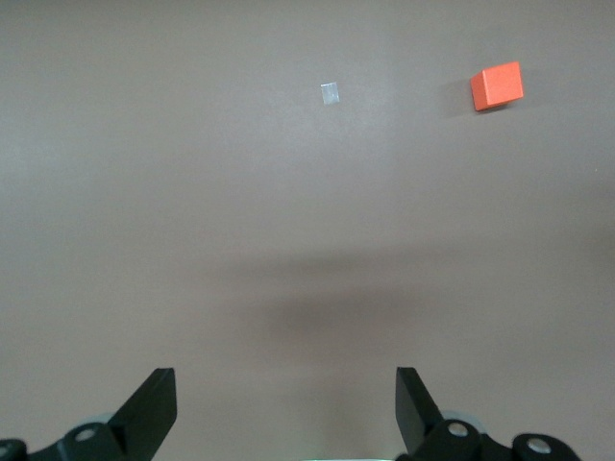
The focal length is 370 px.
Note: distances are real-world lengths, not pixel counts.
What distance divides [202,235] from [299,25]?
0.36m

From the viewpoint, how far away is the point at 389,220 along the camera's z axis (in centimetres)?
59.7

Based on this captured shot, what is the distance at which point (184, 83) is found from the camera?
0.58 m

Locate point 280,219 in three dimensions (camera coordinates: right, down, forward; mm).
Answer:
(-49, -25, 607)

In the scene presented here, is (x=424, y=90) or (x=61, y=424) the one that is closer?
(x=424, y=90)

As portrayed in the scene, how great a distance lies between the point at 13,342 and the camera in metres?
0.67

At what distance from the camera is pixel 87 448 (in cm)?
9.7

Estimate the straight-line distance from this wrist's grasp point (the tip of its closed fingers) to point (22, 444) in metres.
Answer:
0.09

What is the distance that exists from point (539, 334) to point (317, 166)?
18.09 inches

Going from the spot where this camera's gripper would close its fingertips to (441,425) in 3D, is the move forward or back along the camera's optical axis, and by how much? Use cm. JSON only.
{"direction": "back", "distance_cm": 5.9}

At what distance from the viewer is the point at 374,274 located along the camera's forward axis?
61.2 centimetres

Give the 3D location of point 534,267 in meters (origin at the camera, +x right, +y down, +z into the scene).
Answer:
(0.361, 0.053, 0.595)

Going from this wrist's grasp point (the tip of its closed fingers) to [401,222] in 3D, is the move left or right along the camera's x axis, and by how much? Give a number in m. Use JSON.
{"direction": "right", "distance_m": 0.155}

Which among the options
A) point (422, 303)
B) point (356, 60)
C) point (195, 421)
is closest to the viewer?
point (356, 60)

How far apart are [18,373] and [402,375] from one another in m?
0.81

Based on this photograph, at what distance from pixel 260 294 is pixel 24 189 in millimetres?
438

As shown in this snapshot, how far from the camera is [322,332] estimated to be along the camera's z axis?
63.4 centimetres

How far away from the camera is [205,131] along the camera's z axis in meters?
0.59

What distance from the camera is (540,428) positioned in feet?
2.10

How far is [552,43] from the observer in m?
0.54

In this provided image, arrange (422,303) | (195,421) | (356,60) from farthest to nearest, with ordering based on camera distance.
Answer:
(195,421), (422,303), (356,60)

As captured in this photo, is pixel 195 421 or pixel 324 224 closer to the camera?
pixel 324 224

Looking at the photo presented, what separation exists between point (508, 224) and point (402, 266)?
18.0 cm

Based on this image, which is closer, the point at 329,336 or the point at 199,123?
the point at 199,123

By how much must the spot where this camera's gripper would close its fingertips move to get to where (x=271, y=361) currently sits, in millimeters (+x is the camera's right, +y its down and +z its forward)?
(-58, 159, 484)

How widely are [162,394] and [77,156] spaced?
60.7cm

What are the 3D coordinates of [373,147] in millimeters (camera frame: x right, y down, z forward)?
(98, -136, 580)
